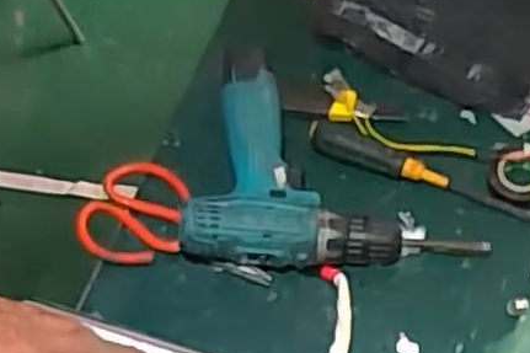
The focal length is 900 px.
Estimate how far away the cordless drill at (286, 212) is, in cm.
79.2
